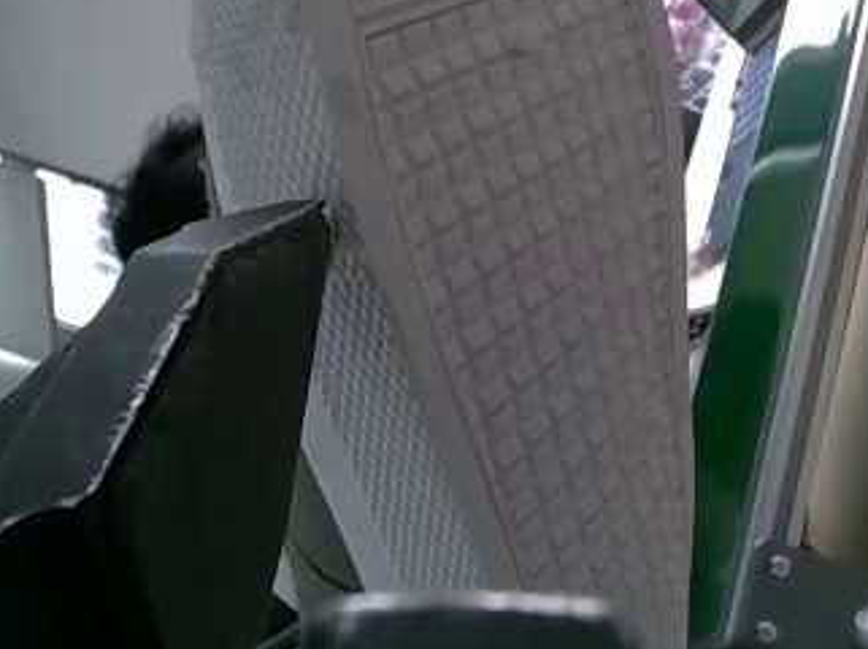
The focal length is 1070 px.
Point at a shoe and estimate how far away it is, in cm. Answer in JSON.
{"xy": [436, 52], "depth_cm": 11.2}
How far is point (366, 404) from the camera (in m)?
0.104
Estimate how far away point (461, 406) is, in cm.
10.6
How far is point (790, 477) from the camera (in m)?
0.401
